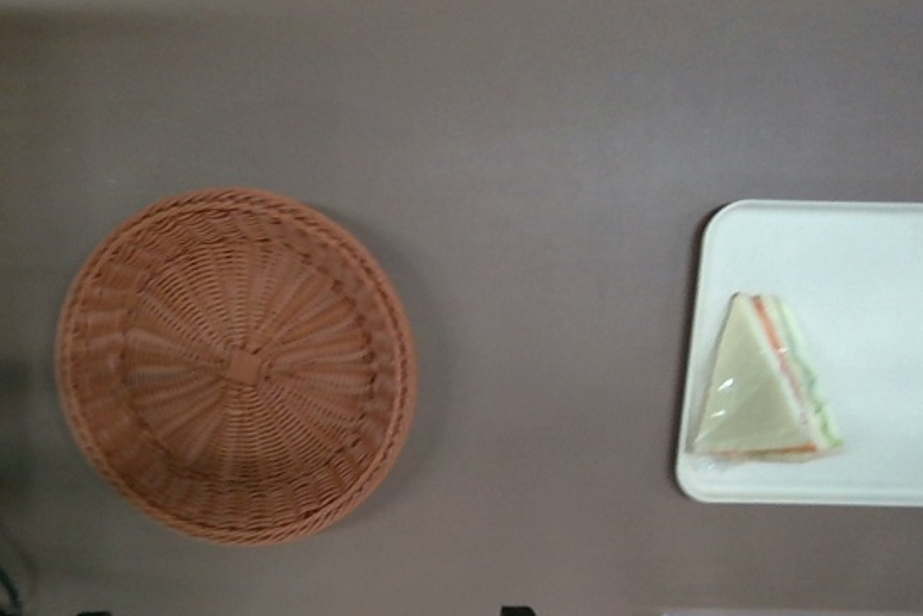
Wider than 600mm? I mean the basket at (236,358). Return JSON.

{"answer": false}

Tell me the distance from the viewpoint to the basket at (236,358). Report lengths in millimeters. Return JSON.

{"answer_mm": 577}

